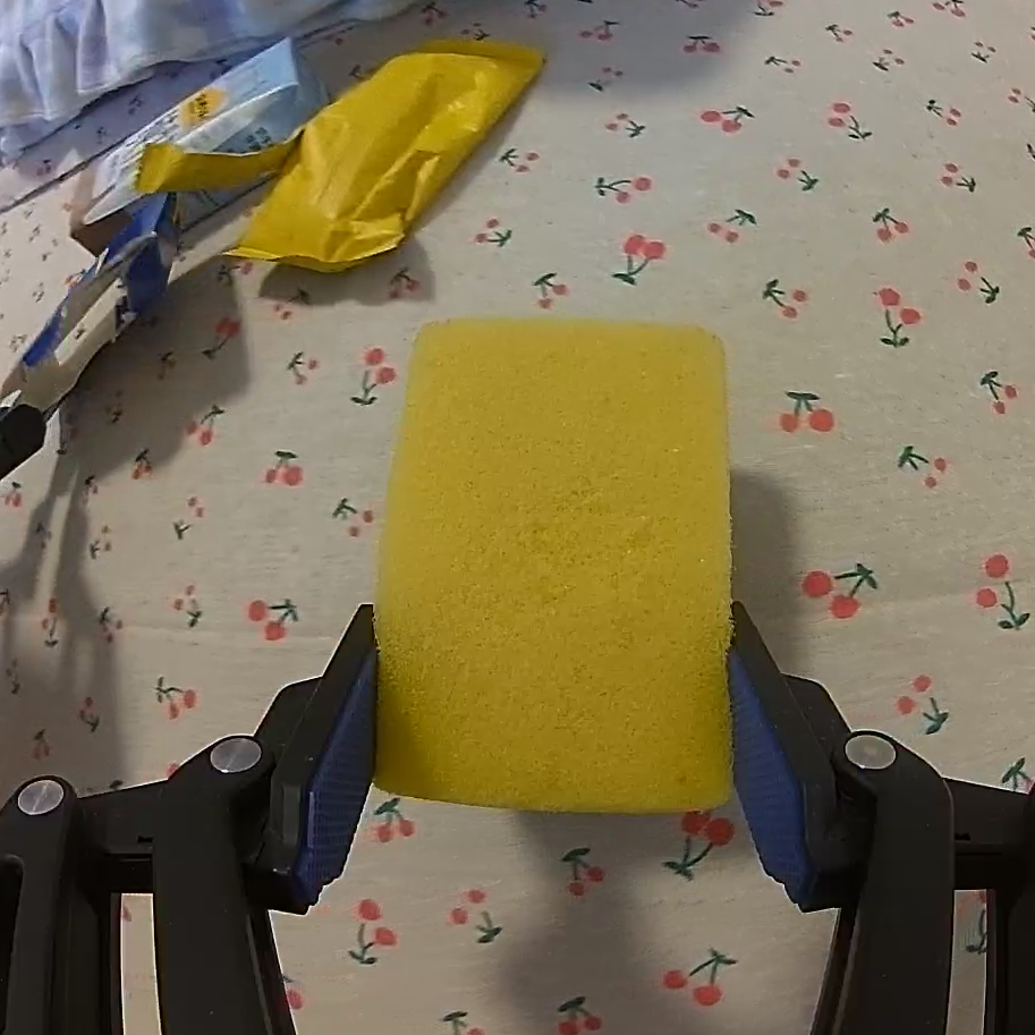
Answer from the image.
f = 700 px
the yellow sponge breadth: 2.3 inches
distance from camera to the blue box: 9.2 inches
